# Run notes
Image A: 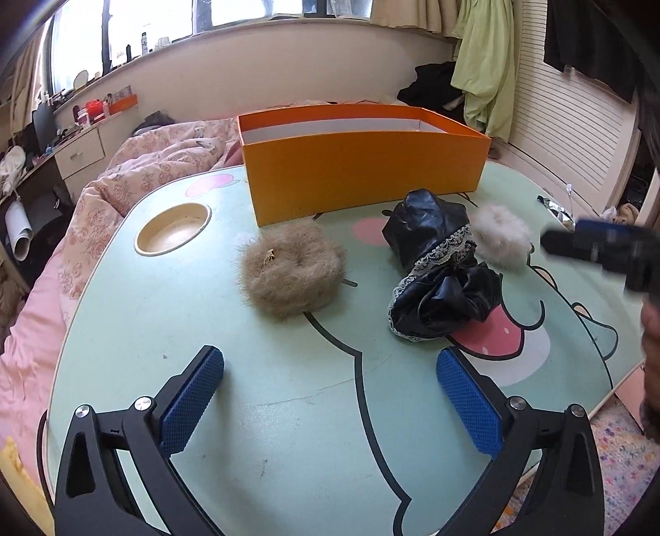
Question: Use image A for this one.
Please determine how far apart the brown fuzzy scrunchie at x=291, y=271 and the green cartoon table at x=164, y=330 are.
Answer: 8.6cm.

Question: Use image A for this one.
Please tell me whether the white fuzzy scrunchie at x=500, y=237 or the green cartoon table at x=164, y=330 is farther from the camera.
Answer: The white fuzzy scrunchie.

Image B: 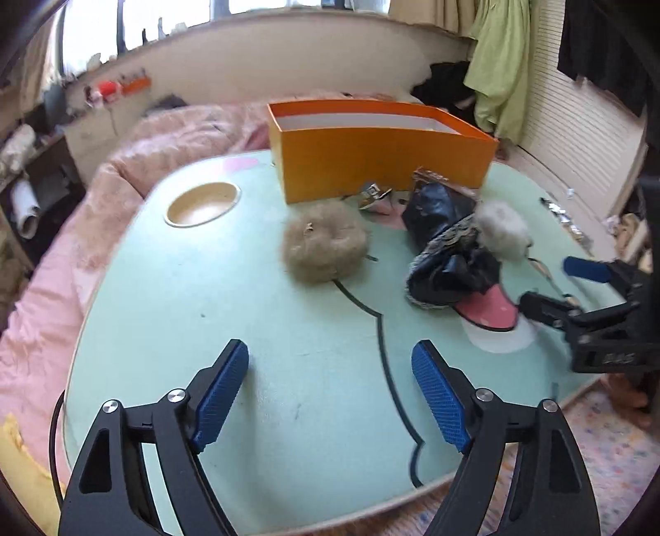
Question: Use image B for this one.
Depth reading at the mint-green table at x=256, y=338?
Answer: 13.0cm.

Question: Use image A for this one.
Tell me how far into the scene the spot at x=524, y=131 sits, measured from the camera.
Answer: 69.2cm.

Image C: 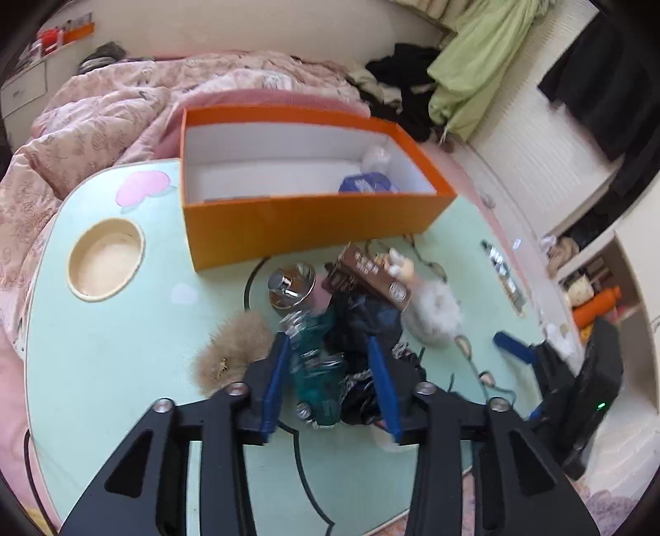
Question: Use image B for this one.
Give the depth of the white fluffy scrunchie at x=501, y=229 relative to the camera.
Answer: 16.5cm.

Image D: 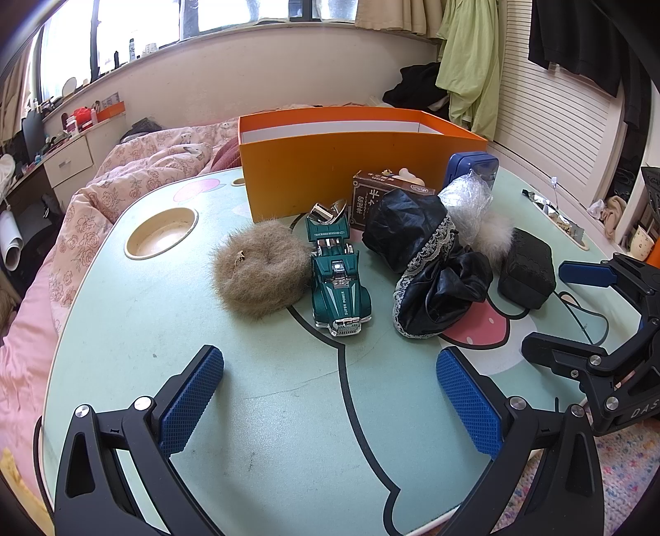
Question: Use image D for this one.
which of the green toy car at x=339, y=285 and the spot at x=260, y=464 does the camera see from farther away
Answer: The green toy car at x=339, y=285.

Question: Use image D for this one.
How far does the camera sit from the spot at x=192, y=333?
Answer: 12.3cm.

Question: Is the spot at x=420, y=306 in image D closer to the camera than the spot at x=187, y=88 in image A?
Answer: Yes.

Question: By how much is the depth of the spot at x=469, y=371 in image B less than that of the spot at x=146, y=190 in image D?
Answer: 29.0cm.

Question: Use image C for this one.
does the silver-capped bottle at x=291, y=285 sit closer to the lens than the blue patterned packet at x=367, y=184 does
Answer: Yes.

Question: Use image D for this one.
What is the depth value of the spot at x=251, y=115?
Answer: 23.0cm.

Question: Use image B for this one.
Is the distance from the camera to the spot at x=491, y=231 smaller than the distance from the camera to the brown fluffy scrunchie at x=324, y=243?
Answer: No.

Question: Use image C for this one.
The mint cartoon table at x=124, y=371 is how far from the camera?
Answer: 11.4cm.

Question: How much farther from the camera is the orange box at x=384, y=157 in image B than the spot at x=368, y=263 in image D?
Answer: 3.3cm.

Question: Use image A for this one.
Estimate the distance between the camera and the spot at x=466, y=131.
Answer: 21.8cm.

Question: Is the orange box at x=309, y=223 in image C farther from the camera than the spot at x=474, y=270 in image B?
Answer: Yes.

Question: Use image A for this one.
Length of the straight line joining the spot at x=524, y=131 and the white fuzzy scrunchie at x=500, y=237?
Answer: 106.7cm.

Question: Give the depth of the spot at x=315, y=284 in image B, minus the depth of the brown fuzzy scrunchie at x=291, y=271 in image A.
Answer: 3.7cm.

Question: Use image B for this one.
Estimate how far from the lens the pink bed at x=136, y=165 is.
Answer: 36.5cm.

